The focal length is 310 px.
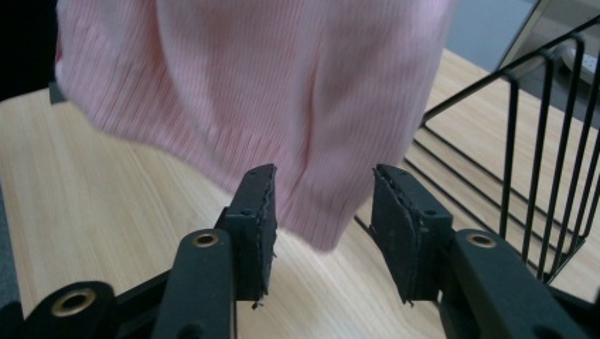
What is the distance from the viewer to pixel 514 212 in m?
0.301

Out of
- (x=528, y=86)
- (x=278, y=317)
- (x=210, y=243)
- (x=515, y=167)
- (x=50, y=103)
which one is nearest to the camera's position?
(x=210, y=243)

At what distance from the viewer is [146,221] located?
27.6 cm

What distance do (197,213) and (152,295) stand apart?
229 mm

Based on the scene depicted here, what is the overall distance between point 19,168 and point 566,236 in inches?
21.13

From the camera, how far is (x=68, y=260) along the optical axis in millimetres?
250

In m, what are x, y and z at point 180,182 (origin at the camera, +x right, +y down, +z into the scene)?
(-0.118, 0.014, 0.305)

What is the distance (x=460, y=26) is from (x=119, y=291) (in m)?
1.564

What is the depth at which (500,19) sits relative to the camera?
1203 millimetres

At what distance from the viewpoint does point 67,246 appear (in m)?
0.257

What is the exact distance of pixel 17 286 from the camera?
257mm

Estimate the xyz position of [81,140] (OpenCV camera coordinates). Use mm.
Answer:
(-239, -31, 334)

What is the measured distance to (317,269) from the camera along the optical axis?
0.254 m

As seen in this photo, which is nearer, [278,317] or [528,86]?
[278,317]

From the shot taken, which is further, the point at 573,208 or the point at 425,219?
the point at 573,208

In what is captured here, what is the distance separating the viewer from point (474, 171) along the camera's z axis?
1.094 ft

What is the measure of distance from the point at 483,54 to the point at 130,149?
1.461 metres
